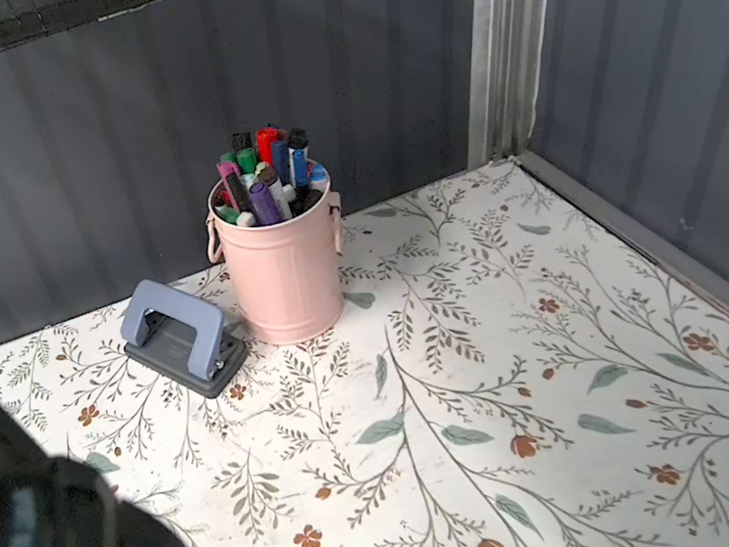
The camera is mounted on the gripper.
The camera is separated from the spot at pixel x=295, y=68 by 59 centimeters.
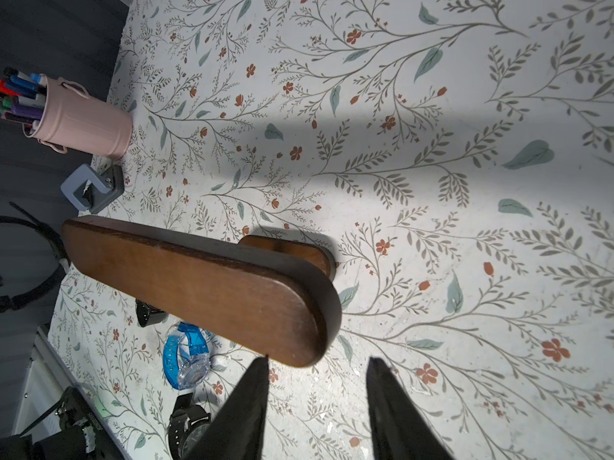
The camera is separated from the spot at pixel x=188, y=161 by 40 centimeters.
